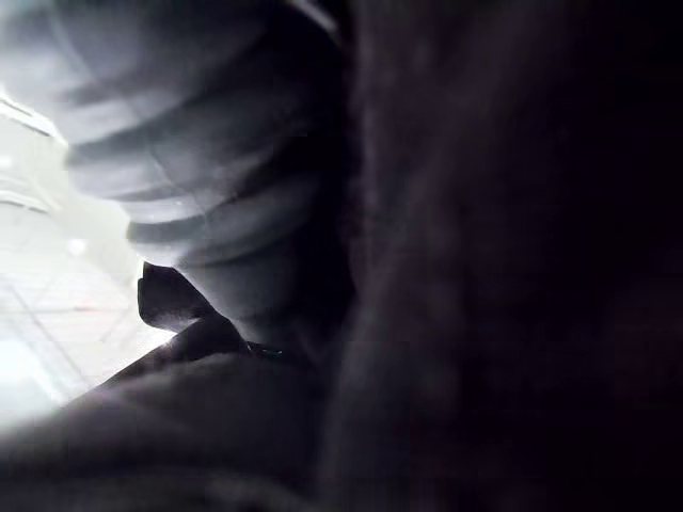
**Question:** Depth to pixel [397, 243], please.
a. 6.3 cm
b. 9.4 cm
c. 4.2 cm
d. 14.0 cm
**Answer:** a

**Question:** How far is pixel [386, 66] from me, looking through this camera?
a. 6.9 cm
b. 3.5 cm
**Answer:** a

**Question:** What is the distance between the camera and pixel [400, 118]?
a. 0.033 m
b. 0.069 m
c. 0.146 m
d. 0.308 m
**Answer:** b

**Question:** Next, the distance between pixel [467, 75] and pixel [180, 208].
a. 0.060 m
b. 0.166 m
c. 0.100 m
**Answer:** a

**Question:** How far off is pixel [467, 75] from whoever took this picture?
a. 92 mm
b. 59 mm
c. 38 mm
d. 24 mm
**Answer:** b

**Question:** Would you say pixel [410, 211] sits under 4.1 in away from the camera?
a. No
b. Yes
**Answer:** b

